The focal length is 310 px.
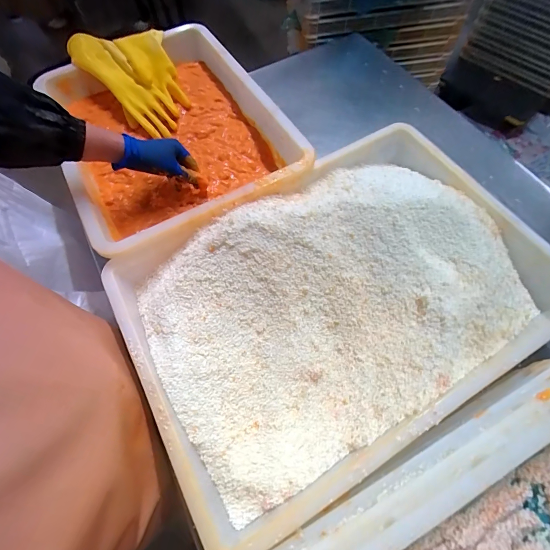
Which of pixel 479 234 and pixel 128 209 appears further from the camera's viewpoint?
pixel 128 209

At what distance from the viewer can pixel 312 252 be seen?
1.571 feet

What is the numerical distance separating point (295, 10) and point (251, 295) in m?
1.410

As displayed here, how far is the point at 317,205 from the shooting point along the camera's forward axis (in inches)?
19.39

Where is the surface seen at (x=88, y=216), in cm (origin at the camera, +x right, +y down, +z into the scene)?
(-29.1, -9.1, 48.6)

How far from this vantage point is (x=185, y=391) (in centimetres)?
40.5

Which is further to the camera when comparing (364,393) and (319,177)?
(319,177)

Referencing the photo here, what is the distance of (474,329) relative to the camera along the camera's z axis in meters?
0.418

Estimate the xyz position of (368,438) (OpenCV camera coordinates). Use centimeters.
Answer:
(11.4, 20.1, 38.3)

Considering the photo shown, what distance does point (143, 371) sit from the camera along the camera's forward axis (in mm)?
396

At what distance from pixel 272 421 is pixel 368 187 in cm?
38.5

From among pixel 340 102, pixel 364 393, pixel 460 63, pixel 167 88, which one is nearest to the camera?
pixel 364 393

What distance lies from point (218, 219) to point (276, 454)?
0.343 meters

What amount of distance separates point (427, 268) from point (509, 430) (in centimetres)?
22.1

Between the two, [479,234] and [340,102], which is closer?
[479,234]

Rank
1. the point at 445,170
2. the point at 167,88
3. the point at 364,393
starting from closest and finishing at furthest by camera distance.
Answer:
the point at 364,393, the point at 445,170, the point at 167,88

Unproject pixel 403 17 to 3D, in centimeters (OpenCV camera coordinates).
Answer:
(42.4, -85.0, 102.8)

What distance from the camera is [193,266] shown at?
0.466 meters

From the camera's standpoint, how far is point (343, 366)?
0.468 metres

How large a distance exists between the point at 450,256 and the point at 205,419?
412 mm

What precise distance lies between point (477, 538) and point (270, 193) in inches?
18.52

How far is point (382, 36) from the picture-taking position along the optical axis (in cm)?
110.9

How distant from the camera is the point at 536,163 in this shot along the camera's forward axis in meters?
1.830
